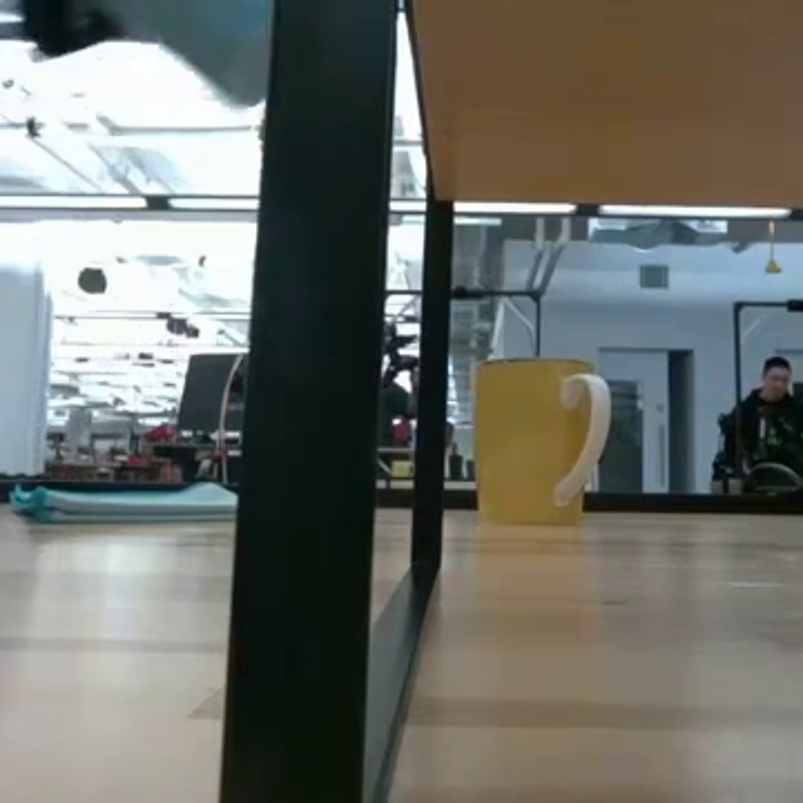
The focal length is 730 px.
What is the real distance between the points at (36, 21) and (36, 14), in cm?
0.4
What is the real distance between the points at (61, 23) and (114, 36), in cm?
2.8
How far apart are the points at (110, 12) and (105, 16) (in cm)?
0.4
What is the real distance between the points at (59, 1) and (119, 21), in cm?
3.4
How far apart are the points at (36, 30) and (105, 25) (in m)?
0.047
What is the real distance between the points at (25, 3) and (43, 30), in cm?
1.4
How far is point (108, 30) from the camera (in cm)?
42.5
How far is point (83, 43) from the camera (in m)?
0.416
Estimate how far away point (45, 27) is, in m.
0.388
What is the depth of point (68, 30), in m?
0.413
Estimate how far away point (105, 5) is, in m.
0.428
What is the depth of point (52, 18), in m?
0.409
